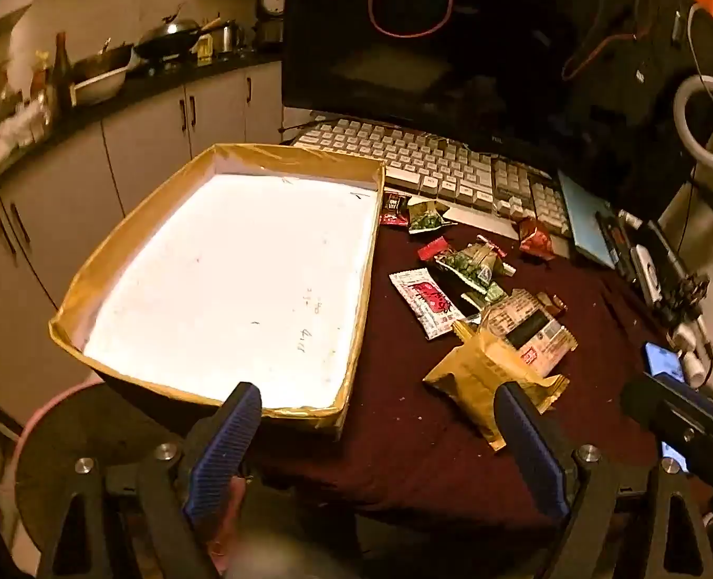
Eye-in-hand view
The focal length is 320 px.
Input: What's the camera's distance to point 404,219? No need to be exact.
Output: 35 centimetres
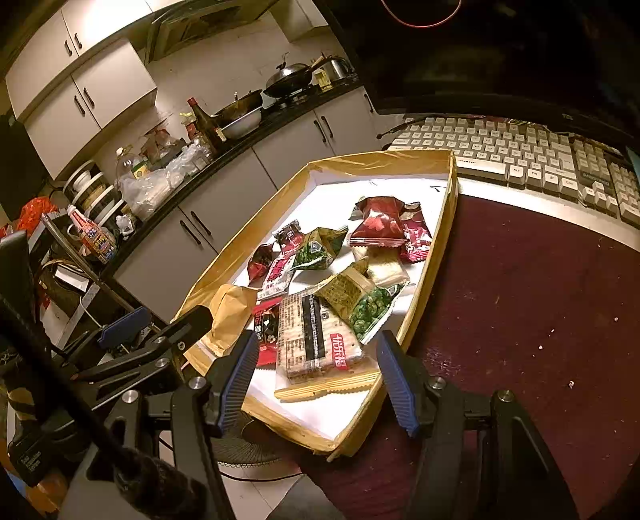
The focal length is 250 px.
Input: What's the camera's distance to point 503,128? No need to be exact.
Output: 23 centimetres
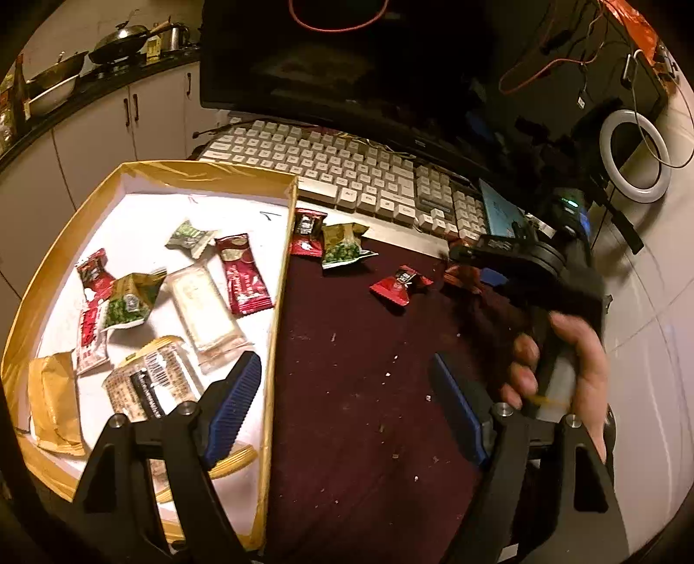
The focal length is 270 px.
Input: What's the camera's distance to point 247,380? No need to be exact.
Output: 10 centimetres
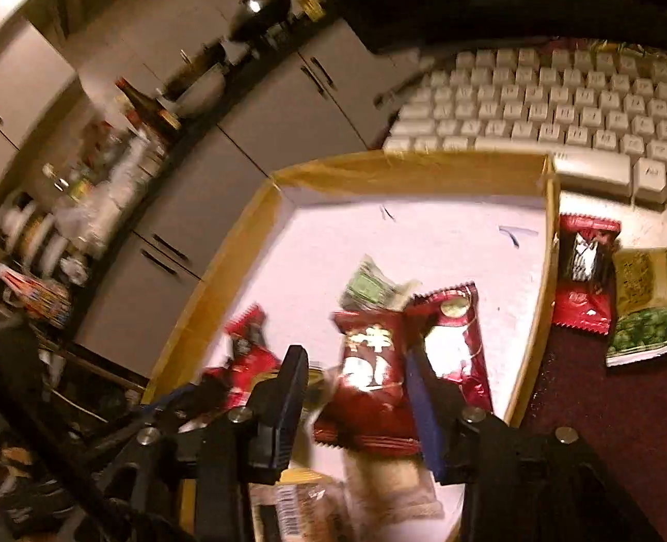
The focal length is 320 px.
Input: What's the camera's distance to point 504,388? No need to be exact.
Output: 12 centimetres
